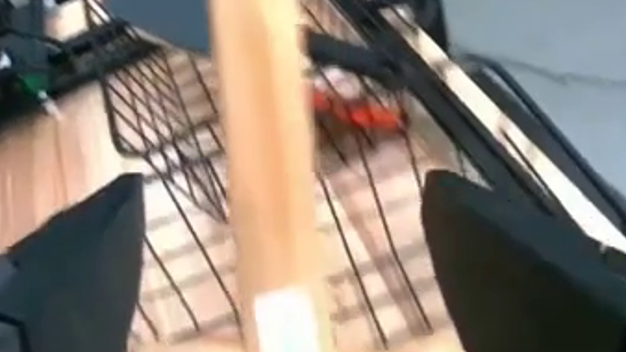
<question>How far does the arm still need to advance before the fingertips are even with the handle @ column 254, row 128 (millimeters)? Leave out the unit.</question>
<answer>26</answer>
